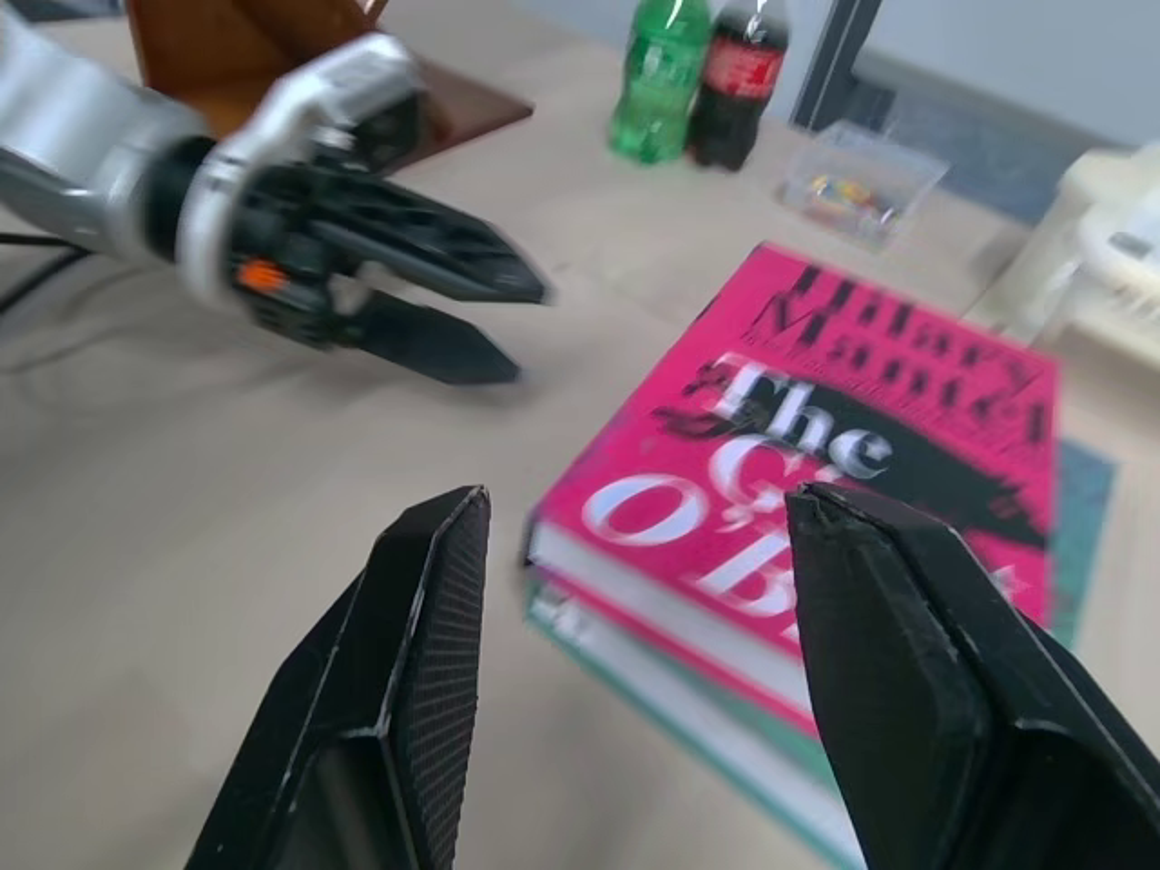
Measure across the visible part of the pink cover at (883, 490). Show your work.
True size: about 15.4 cm
Edge pixels: (638, 390), (1046, 557)
Size in the image = sqrt((1046 - 638)^2 + (557 - 390)^2) = 441 px
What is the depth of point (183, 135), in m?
0.26
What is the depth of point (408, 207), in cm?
24.8
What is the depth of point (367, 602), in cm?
7.0
